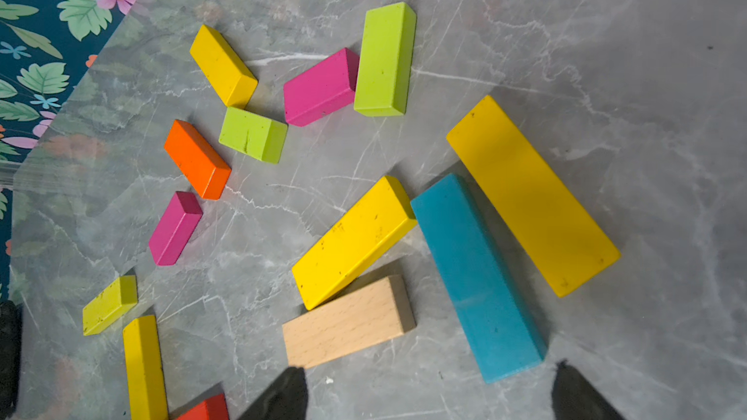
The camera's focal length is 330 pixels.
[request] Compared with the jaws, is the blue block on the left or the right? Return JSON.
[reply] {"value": "right"}
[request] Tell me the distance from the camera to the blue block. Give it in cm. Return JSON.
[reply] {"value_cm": 15.5}
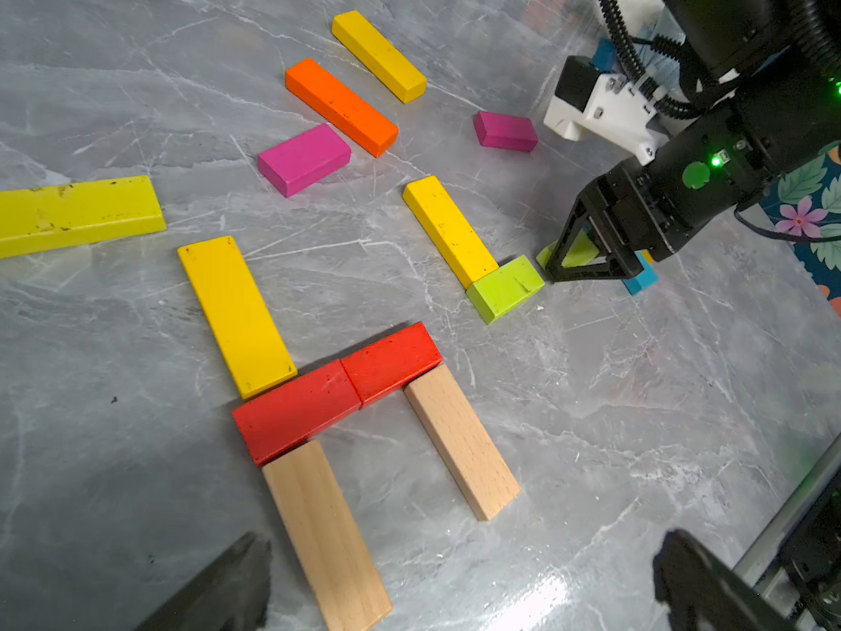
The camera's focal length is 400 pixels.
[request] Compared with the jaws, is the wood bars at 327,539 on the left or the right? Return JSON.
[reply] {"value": "left"}
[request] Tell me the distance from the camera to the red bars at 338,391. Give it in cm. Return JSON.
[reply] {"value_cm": 23.1}
